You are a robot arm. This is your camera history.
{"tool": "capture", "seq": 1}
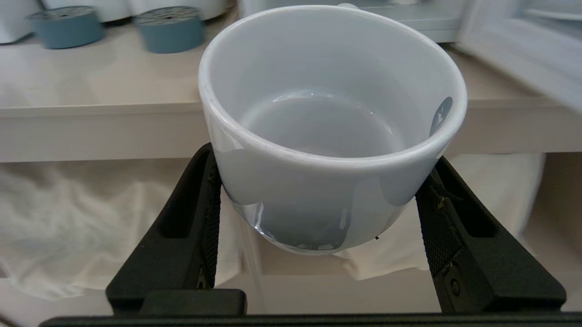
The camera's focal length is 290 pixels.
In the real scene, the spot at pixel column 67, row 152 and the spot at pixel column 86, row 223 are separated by 339 mm, point to point.
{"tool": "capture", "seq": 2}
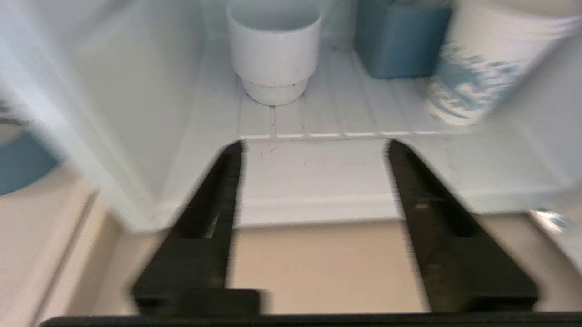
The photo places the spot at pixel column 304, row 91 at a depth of 300 mm.
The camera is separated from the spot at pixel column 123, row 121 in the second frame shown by 176 mm.
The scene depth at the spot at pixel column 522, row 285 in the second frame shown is 63 mm.
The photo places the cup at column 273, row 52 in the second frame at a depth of 238 mm.
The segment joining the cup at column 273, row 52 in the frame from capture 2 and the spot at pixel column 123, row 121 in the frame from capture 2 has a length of 125 mm.
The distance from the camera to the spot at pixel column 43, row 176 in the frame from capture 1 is 713 mm.
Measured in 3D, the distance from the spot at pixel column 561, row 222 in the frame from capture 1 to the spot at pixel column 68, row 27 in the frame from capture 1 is 1247 mm.
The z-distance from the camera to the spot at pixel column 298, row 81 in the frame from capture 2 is 260 mm.
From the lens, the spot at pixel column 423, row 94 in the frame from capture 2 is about 297 mm away.
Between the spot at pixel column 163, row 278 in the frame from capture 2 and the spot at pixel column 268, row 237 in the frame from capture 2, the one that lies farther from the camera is the spot at pixel column 268, row 237 in the frame from capture 2.
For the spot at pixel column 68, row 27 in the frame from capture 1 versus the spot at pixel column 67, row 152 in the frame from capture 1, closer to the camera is the spot at pixel column 67, row 152 in the frame from capture 1.
